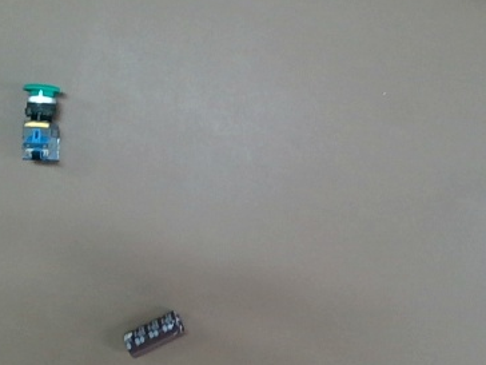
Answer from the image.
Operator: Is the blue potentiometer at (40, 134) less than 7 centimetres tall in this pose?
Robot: yes
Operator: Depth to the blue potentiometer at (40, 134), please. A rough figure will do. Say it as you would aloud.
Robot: fifty-three centimetres
